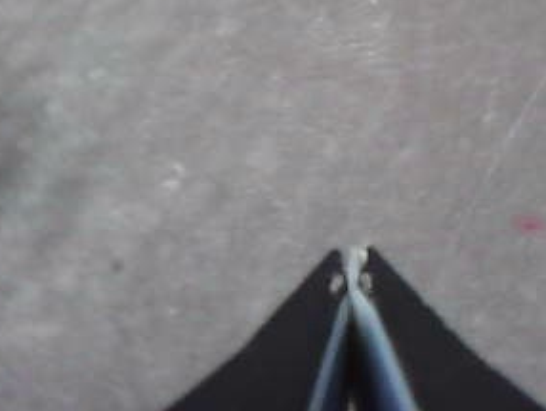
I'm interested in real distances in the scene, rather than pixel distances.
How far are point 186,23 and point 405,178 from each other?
0.704 ft

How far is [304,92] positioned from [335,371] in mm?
310

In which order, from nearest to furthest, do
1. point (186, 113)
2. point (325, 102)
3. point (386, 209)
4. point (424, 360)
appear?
point (424, 360), point (386, 209), point (325, 102), point (186, 113)

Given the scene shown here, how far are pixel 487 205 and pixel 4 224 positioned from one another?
211mm

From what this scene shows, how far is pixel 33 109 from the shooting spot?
466 mm

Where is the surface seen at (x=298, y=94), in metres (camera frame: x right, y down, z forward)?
(0.012, -0.052, 0.405)

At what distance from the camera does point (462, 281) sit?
11.30 inches

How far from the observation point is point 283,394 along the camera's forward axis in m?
0.09

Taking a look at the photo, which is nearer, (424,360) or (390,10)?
(424,360)

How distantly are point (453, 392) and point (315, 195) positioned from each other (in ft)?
0.84

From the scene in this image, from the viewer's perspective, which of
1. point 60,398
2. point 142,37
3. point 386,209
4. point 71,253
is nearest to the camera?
point 60,398

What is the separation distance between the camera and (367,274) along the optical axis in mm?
120

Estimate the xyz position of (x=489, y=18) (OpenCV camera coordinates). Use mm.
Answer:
(106, -91, 407)

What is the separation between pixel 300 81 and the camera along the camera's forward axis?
1.356ft

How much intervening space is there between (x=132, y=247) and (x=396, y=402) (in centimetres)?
27.1

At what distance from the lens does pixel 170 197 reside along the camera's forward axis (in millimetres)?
372

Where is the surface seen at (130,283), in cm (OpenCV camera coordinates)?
(-5.3, 2.9, 33.7)

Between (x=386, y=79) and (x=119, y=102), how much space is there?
5.56 inches

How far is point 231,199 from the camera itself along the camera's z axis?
358 mm

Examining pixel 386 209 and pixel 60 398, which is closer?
pixel 60 398

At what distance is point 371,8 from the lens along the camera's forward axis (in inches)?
17.71

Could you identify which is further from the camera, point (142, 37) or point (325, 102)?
point (142, 37)

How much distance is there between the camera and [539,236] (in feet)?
0.95
